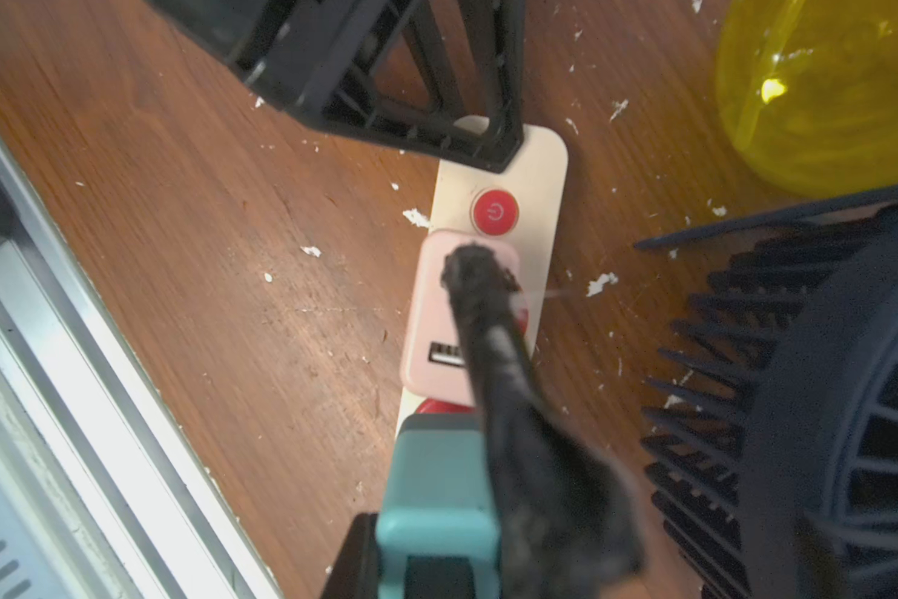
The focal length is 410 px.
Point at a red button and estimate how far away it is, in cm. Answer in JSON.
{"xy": [496, 213], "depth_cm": 16.2}
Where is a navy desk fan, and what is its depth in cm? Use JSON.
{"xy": [863, 438], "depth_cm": 7.1}
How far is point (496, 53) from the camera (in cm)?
12.0
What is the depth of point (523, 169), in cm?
16.0
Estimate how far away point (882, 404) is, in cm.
6.9
